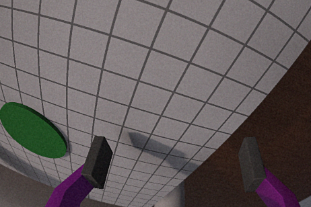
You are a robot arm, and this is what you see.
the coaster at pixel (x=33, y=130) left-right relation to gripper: left
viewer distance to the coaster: 5.9 in
